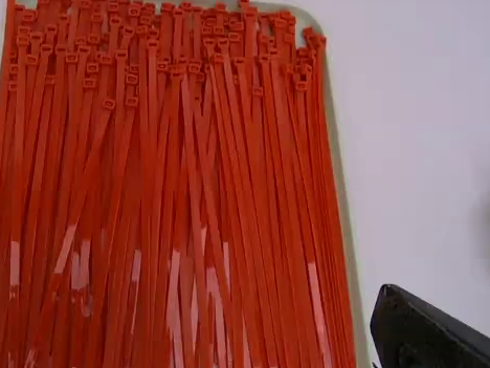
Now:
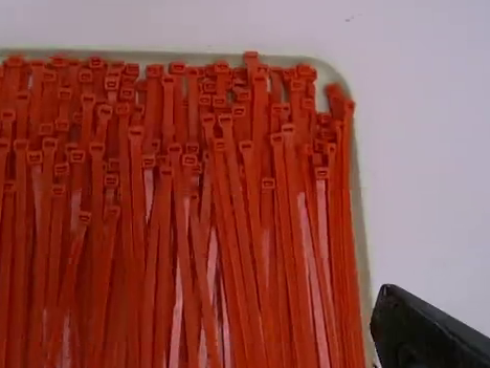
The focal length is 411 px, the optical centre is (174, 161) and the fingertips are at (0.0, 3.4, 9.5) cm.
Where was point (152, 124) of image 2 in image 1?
[164, 46]
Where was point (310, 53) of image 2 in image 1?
[290, 3]
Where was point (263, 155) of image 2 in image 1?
[253, 70]
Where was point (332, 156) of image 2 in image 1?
[309, 75]
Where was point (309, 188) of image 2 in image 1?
[291, 99]
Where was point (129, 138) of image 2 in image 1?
[147, 49]
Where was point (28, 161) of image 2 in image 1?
[66, 61]
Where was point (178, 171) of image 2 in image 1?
[185, 75]
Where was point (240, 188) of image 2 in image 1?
[235, 93]
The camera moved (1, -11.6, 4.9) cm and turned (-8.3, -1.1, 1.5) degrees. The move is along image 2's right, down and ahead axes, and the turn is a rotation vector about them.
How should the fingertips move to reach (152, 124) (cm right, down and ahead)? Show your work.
Match in image 1: (164, 46)
Lens distortion: small
Without the rotation = (164, 46) rotated by (8.3, 1.1, -1.5) degrees = (168, -21)
Disparity in y = -21 - 124 = -145 px
Pixels from centre = -21 - 161 = -182 px
Depth = (focal length * move down - pixels from centre * move ahead) / disparity = (411 * (-11.6) - (-182) * 4.9) / (-145) = (-4767.6 - (-891.8)) / (-145) = -3875.8 / (-145) = 26.7 cm
Right of the camera = (x - centre x) * depth / focal length = (152 - 174) * 26.7 / 411 = -1.4 cm
Down from the camera = (y - centre y) * depth / focal length = (124 - 161) * 26.7 / 411 = -2.4 cm
Offset = (right, down, depth) - fingertips = (-1.4, -2.4, 26.7) - (0.0, 3.4, 9.5) = (-1.4, -5.8, 17.2) cm
Would closing now pinch that exact spot? no
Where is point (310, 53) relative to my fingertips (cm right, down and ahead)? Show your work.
Match in image 1: (290, 3)
Lens distortion: small
Without the rotation = (290, 3) rotated by (8.3, 1.1, -1.5) degrees = (302, -75)
Disparity in y = -75 - 53 = -128 px
Pixels from centre = -75 - 161 = -236 px
Depth = (focal length * move down - pixels from centre * move ahead) / disparity = (411 * (-11.6) - (-236) * 4.9) / (-128) = (-4767.6 - (-1156.4)) / (-128) = -3611.2 / (-128) = 28.2 cm
Right of the camera = (x - centre x) * depth / focal length = (310 - 174) * 28.2 / 411 = 9.3 cm
Down from the camera = (y - centre y) * depth / focal length = (53 - 161) * 28.2 / 411 = -7.4 cm
Offset = (right, down, depth) - fingertips = (9.3, -7.4, 28.2) - (0.0, 3.4, 9.5) = (9.3, -10.8, 18.7) cm
Would closing now pinch that exact spot? no
